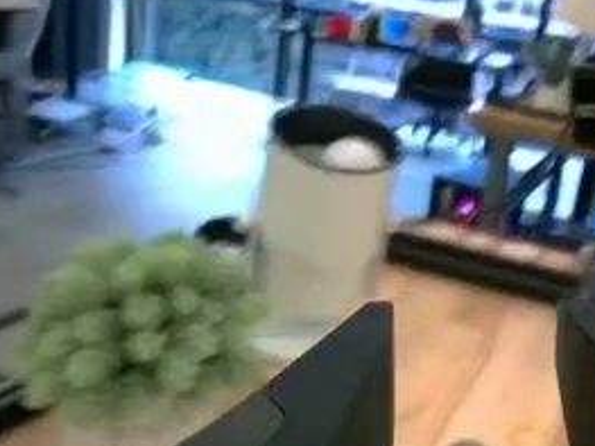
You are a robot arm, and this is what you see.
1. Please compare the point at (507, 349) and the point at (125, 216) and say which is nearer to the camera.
The point at (507, 349).
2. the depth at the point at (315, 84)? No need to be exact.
About 5.1 m.
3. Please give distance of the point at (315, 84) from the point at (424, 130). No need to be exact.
About 0.9 m.
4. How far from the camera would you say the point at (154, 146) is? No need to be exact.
About 4.6 m.
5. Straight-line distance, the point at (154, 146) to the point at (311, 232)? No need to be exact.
About 4.1 m.
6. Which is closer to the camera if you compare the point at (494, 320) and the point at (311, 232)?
The point at (311, 232).
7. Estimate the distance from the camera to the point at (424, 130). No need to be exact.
About 4.6 m.
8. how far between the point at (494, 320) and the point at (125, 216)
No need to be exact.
About 2.9 m.
